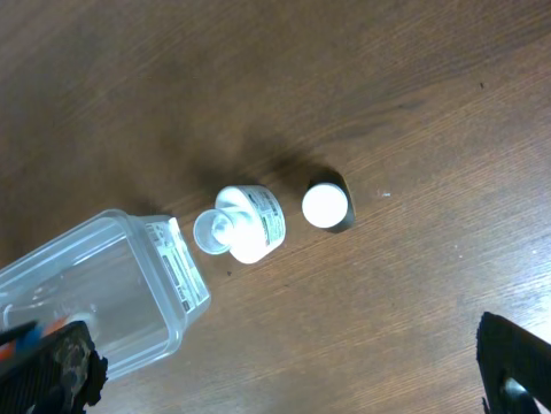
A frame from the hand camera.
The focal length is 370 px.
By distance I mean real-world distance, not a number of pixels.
Between pixel (x=378, y=174) and pixel (x=235, y=349), the distance is 23 cm.
The distance from the camera to pixel (x=378, y=174) is 35 cm.
Pixel (x=511, y=55) sits 32 cm from the camera.
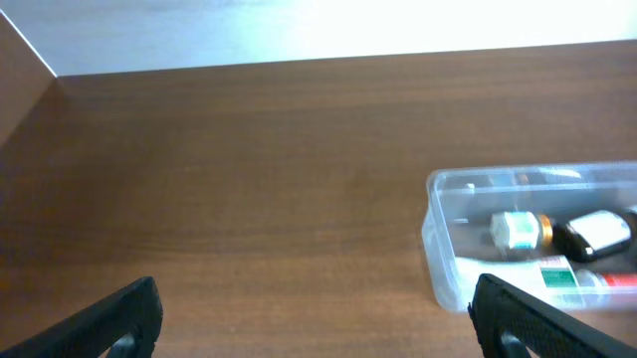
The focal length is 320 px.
Between pixel (x=99, y=291) and pixel (x=510, y=187), the distance is 50 cm.
The distance from the camera to pixel (x=484, y=103) is 56 cm.
Pixel (x=422, y=72) sits 62 cm from the camera.
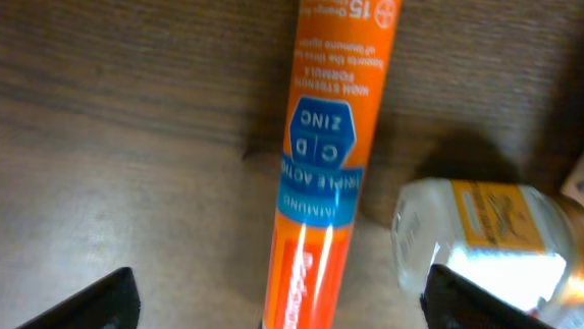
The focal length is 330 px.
Between pixel (x=254, y=172) and pixel (x=157, y=285), the distance is 7 cm.
The distance from the camera to pixel (x=254, y=172) is 13 cm.
Pixel (x=252, y=75) sits 11 cm from the camera.
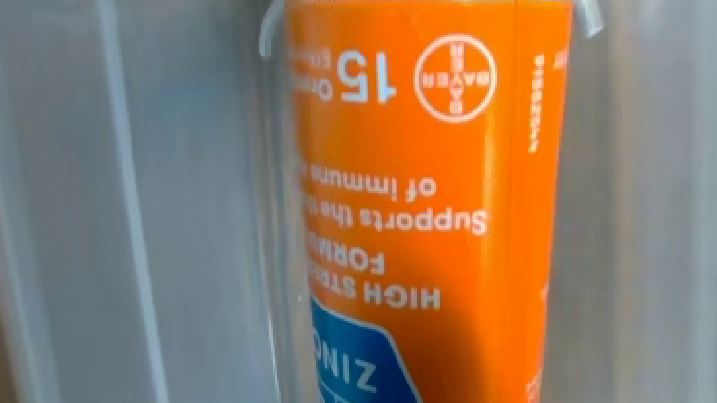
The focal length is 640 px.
Between pixel (x=147, y=296) and pixel (x=357, y=224), the distance is 19 cm.
The distance from the camera to pixel (x=332, y=304) is 7 cm.
Pixel (x=147, y=296) sits 23 cm from the camera.
